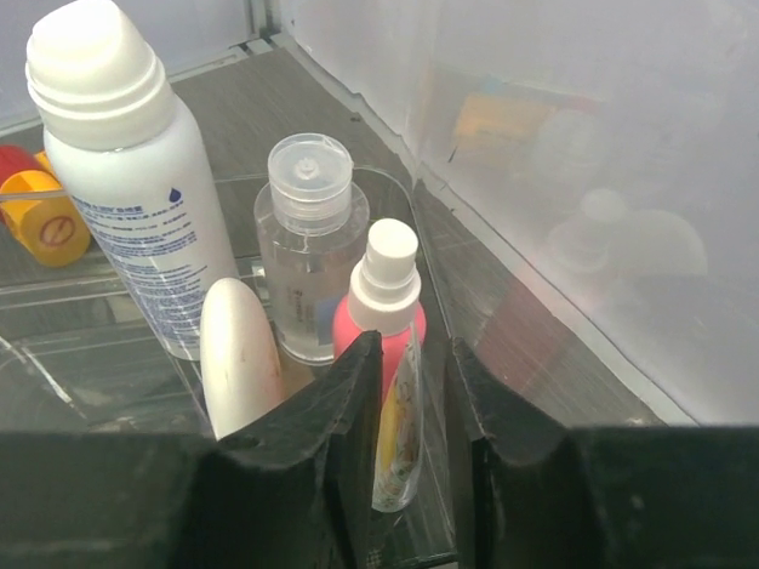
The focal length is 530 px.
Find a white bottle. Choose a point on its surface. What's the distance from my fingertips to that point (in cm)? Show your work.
Where the fingertips would meet: at (409, 348), depth ≈ 14.9 cm
White bottle: at (125, 149), depth ≈ 14.3 cm
Forward = object depth - fingertip depth = 14.3 - 14.9 = -0.6 cm
Right of the fingertips ≈ -7.8 cm
Down from the fingertips ≈ -5.5 cm
Distance = √(forward² + right² + down²) = √((-0.6)² + (-7.8)² + (-5.5)²) = 9.6 cm
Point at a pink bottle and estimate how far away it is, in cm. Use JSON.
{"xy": [378, 307], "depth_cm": 15.8}
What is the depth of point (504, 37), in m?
0.369
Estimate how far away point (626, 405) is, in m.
0.391
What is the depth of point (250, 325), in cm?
16.1
